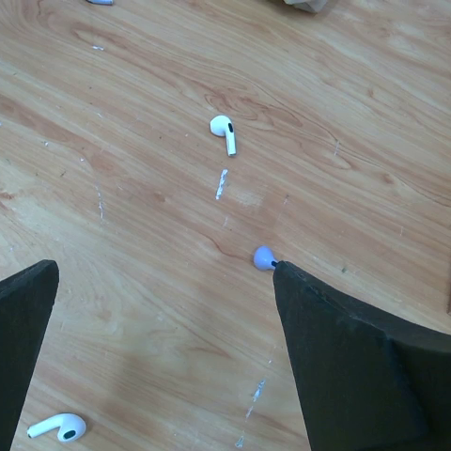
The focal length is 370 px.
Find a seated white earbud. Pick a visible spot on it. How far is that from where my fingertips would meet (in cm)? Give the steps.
Where the fingertips would meet: pixel (164, 271), depth ≈ 14.9 cm
Seated white earbud: pixel (71, 425), depth ≈ 20.3 cm
Forward = object depth - fingertip depth = 20.3 - 14.9 = 5.4 cm
Right of the fingertips ≈ -5.4 cm
Down from the fingertips ≈ 9.3 cm
Total distance = sqrt(forward^2 + right^2 + down^2) = sqrt(5.4^2 + (-5.4)^2 + 9.3^2) = 12.0 cm
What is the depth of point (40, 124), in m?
0.274
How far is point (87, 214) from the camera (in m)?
0.255
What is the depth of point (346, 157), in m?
0.293
